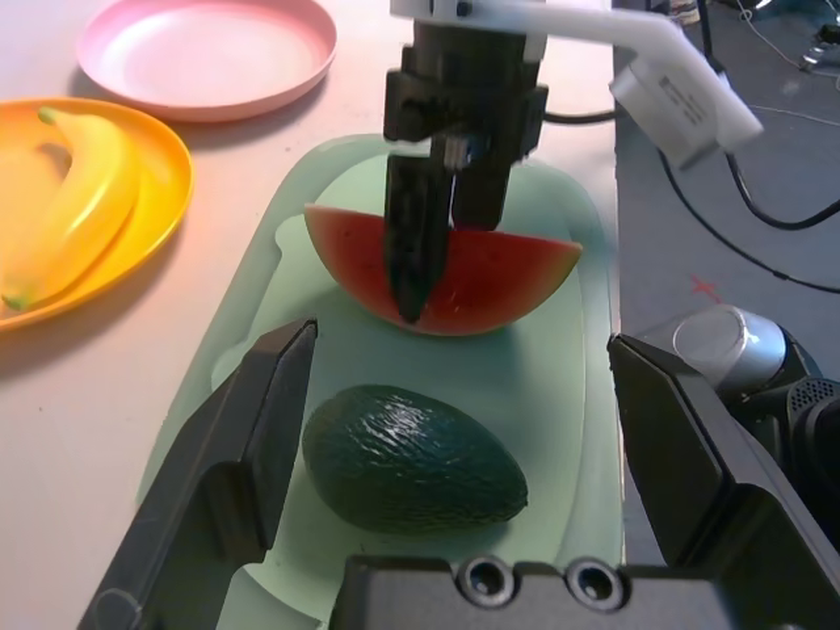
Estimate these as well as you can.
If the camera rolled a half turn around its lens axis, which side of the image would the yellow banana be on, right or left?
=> right
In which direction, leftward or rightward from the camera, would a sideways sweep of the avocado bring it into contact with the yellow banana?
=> leftward
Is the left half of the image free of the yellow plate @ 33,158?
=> no
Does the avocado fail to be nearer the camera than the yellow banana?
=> no
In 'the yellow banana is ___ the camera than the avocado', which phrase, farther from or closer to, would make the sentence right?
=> farther from
